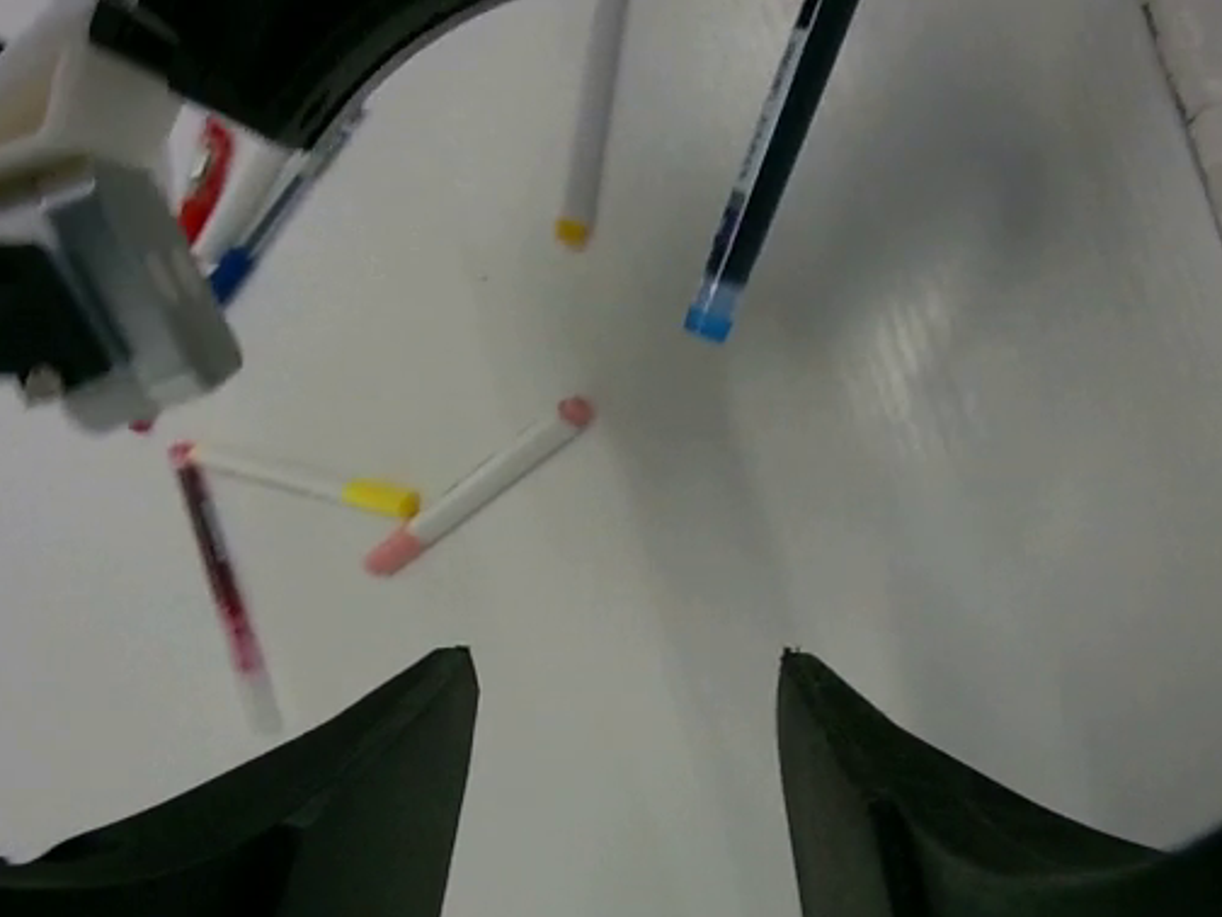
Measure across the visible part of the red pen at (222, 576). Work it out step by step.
Real size ≈ 14.1 cm
Edge pixels: (183, 445), (268, 731)
Size in the image = √((268 - 183)² + (731 - 445)²) = 298 px
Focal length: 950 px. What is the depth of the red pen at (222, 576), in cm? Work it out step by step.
Depth = focal length · real size / size in the image = 950 · 14.1 / 298 = 44.9 cm
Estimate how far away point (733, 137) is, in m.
0.327
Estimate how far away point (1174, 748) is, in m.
0.295
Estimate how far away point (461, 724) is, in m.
0.142
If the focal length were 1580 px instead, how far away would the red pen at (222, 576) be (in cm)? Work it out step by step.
Depth = focal length · real size / size in the image = 1580 · 14.1 / 298 = 74.8 cm
